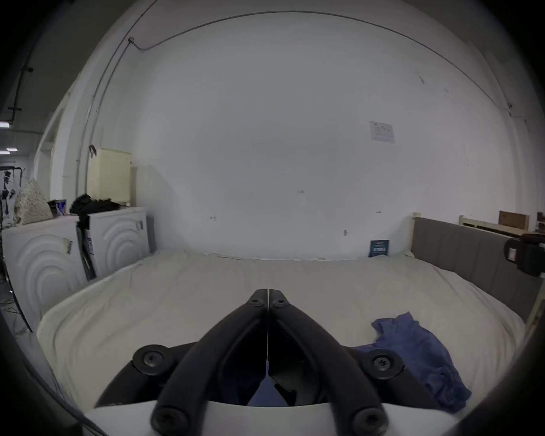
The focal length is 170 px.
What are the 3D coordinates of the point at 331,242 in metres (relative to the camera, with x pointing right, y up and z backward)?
(0.424, -0.177, -1.162)

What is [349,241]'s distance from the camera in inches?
45.30

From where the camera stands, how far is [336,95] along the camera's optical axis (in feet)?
3.356

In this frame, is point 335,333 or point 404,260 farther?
point 404,260

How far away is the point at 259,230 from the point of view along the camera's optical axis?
3.912 ft

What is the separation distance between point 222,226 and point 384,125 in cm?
152.4

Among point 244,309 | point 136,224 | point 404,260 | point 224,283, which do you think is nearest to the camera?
point 244,309

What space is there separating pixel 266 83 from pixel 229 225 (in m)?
1.162

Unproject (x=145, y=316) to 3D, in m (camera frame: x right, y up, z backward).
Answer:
(-0.443, -0.348, -0.409)

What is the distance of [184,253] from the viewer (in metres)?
1.086

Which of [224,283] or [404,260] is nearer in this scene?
[224,283]

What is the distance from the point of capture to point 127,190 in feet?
3.669

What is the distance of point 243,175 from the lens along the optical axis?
1159mm

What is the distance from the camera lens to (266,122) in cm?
109.7

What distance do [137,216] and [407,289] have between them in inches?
70.10

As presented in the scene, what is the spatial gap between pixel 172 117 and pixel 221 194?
88.7 cm

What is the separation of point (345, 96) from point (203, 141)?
1183 millimetres

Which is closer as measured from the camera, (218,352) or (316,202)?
(218,352)

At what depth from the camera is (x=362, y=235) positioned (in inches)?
44.84

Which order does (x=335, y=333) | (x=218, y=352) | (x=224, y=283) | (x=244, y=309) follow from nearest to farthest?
(x=218, y=352) < (x=244, y=309) < (x=335, y=333) < (x=224, y=283)

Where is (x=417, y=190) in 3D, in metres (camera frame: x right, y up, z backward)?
(1.223, 0.224, -1.052)

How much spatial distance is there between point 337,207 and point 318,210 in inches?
5.53

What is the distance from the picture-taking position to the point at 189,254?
107.9 centimetres
